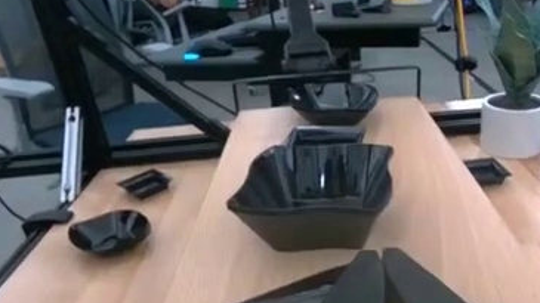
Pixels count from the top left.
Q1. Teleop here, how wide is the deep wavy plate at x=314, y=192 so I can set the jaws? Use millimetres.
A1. The real-world width of the deep wavy plate at x=314, y=192 is close to 87 millimetres.

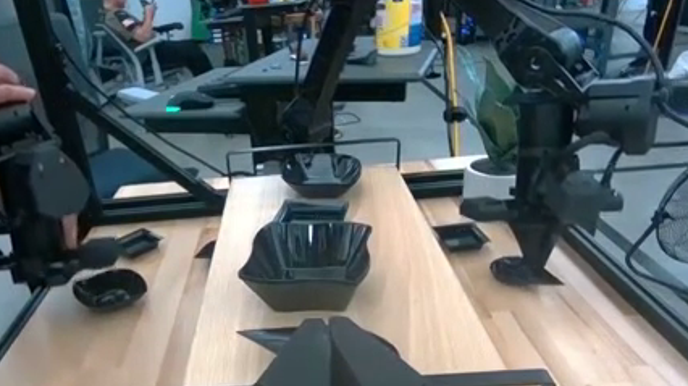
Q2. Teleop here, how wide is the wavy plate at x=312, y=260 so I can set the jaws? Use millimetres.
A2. The real-world width of the wavy plate at x=312, y=260 is close to 88 millimetres.

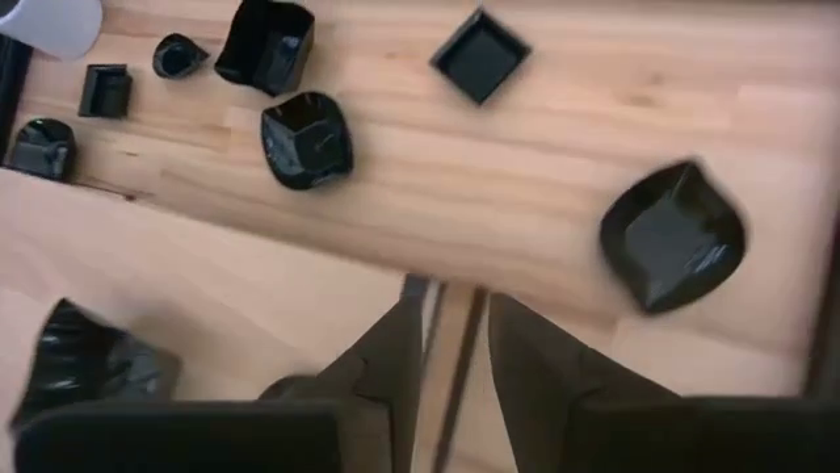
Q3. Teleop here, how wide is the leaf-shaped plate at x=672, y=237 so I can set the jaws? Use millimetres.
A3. The real-world width of the leaf-shaped plate at x=672, y=237 is close to 88 millimetres.

